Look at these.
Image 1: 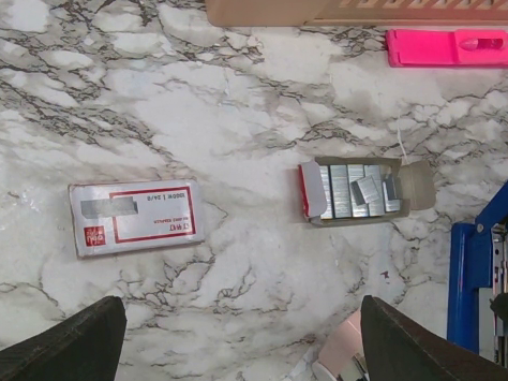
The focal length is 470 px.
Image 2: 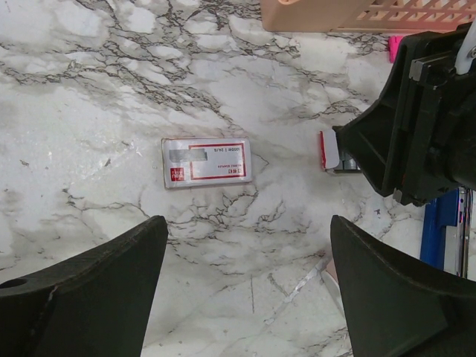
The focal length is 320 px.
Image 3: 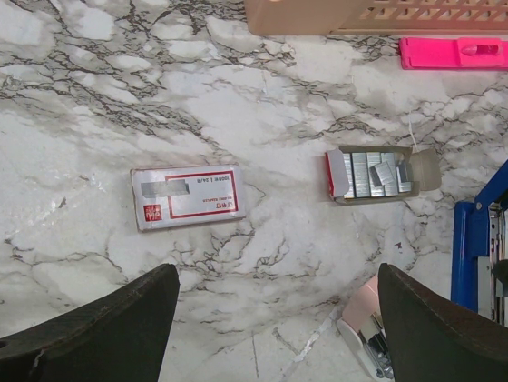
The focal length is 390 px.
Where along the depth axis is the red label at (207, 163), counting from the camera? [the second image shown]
9.8in
